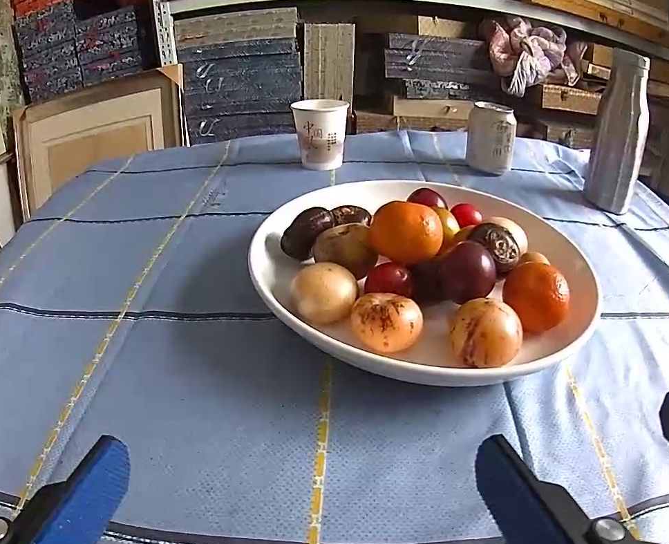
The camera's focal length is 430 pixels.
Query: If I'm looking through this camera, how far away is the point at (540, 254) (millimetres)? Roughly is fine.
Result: That's 303mm.
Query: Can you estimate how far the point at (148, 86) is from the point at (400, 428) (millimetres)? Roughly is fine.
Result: It's about 1318mm.
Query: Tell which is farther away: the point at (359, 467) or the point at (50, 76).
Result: the point at (50, 76)
